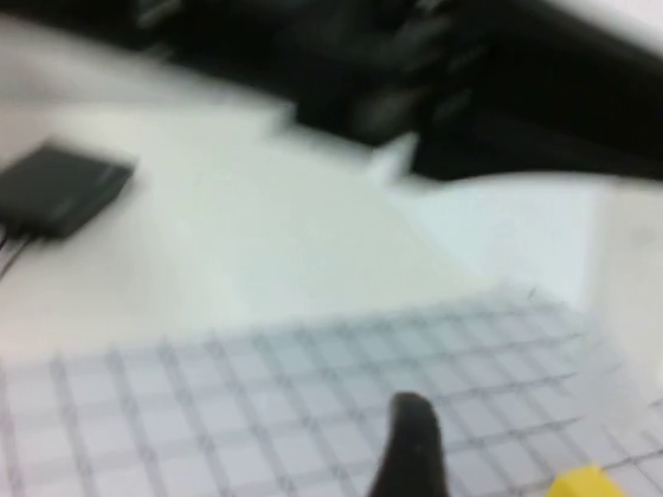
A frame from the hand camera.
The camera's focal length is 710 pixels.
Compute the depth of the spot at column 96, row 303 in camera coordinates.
61.6cm

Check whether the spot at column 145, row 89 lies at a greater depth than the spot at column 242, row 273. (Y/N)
Y

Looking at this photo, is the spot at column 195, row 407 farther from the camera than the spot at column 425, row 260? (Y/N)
N

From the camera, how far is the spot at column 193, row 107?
107.2cm

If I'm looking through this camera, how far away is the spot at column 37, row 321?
58.2cm

